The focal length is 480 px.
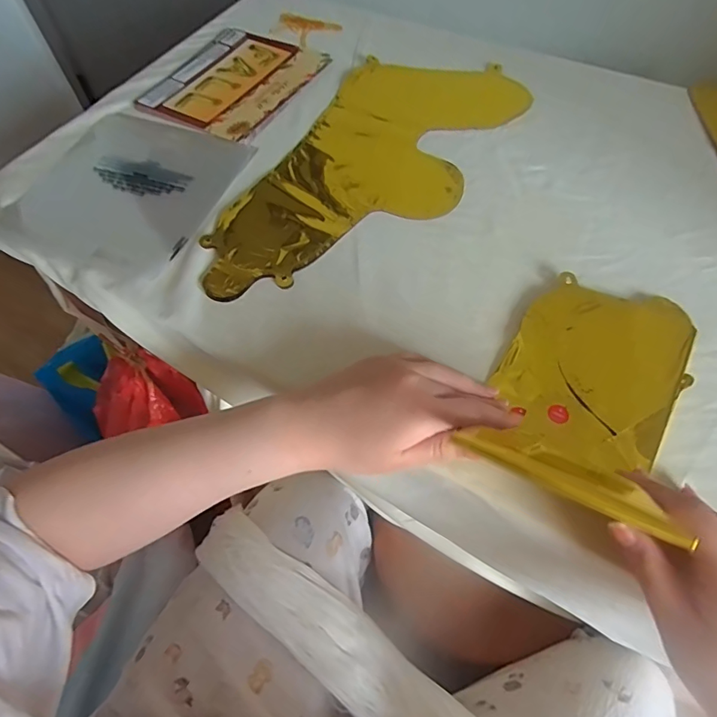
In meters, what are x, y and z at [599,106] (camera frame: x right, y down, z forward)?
(0.279, -0.291, 0.554)

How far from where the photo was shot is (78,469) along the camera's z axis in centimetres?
33.9

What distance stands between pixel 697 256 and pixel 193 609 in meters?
0.586

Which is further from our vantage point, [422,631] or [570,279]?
[422,631]

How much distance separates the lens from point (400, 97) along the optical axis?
572mm

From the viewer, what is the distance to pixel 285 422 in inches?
12.89

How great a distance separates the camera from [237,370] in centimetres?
41.9

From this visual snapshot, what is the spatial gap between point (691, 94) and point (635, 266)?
291 mm

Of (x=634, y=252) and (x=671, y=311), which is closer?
(x=671, y=311)

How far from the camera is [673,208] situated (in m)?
0.465

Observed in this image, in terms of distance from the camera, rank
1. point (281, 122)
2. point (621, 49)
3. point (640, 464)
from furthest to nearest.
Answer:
point (621, 49)
point (281, 122)
point (640, 464)

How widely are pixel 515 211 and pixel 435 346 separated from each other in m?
0.178

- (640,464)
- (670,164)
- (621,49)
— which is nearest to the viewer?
(640,464)

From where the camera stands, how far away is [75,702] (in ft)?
1.714

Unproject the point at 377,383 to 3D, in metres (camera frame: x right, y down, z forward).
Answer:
(0.013, 0.017, 0.325)

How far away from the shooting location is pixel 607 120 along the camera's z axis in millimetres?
542

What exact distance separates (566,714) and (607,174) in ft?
1.734

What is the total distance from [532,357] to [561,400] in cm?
4.0

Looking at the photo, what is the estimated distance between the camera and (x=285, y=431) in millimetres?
325

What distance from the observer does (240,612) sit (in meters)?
0.472

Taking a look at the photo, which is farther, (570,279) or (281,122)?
(281,122)

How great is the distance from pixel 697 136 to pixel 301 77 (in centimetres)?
46.0

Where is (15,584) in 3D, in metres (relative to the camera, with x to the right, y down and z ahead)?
(-0.211, 0.139, 0.295)
